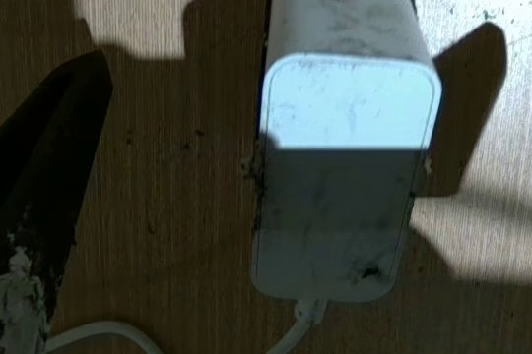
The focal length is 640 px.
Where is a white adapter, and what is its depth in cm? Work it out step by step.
Location: (350, 133)
Edge pixels: (260, 123), (430, 143)
Apparent span = sqrt((430 - 260)**2 + (143 - 123)**2) = 171 px
Real span ~ 2.8 cm
Depth = focal length * real span / apparent span = 640 * 2.8 / 171 = 10.5 cm
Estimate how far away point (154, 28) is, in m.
0.155
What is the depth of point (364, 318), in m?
0.176
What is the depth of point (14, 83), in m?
0.158
